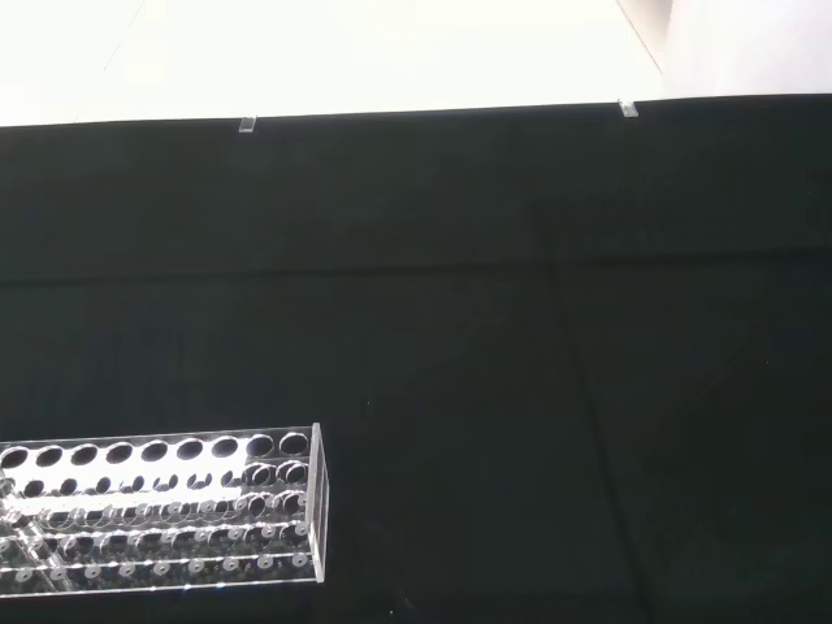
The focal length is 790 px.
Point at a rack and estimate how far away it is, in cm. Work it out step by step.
Pixel: (169, 507)
Edge pixels: (159, 434), (166, 588)
Apparent span = sqrt((166 - 159)^2 + (588 - 434)^2) = 154 px
Physical span ≈ 10.7 cm
Depth = focal length * physical span / apparent span = 790 * 10.7 / 154 = 54.9 cm
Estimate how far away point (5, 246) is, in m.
0.851
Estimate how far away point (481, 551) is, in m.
0.566
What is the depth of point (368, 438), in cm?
64.5
